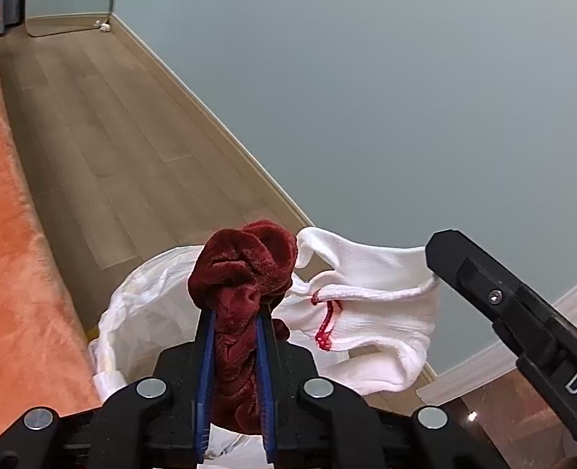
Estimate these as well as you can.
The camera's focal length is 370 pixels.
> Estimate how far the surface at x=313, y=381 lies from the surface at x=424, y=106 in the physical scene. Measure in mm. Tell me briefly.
Around 832 millimetres, point to point.
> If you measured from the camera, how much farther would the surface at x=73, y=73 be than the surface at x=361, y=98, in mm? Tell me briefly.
366 millimetres farther.
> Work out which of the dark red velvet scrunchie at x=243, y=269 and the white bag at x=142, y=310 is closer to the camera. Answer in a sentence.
The closer one is the dark red velvet scrunchie.
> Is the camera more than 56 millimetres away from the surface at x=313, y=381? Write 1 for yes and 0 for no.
1
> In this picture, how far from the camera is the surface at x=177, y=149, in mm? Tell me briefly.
Roughly 1210 millimetres.
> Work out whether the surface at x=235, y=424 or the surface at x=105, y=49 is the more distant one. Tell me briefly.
The surface at x=105, y=49, by depth.
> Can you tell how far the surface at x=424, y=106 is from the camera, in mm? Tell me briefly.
Around 782 millimetres.
